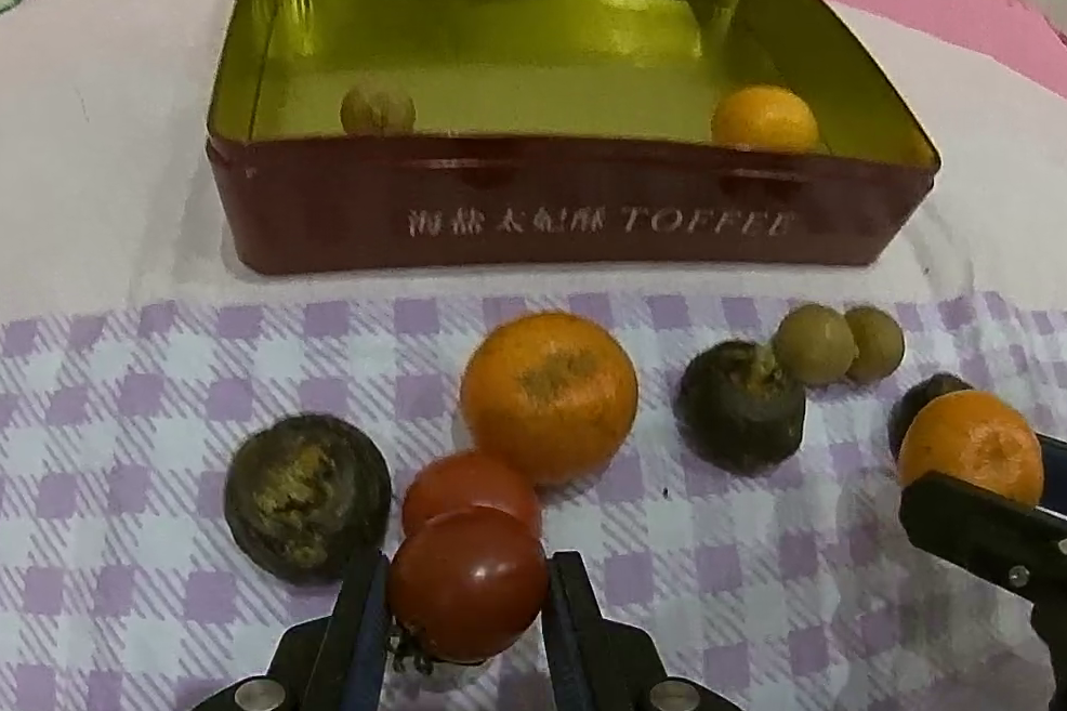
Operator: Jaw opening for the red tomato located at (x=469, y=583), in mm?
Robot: Probably around 27 millimetres.
